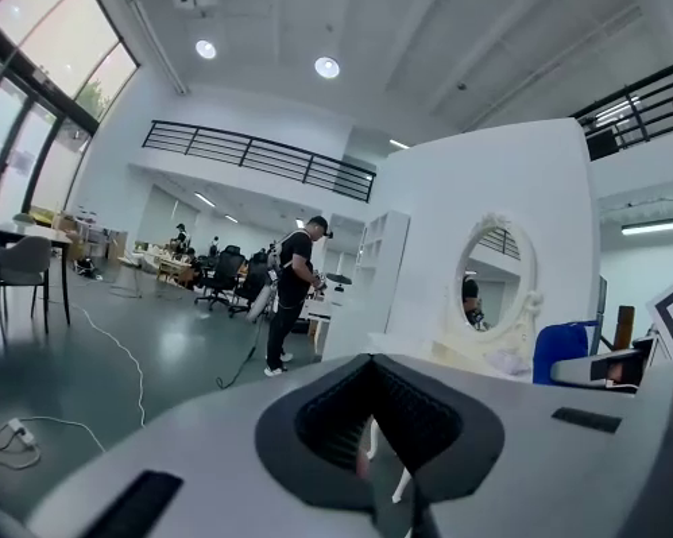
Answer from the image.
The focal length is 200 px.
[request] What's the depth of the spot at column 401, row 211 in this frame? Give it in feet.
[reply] approx. 7.6 feet
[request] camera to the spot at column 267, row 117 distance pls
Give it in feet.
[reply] approx. 12.9 feet
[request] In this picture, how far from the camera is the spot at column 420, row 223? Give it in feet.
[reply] approx. 5.8 feet
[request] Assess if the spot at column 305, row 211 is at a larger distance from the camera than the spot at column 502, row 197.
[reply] yes
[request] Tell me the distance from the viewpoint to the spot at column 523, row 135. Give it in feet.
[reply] approx. 2.3 feet
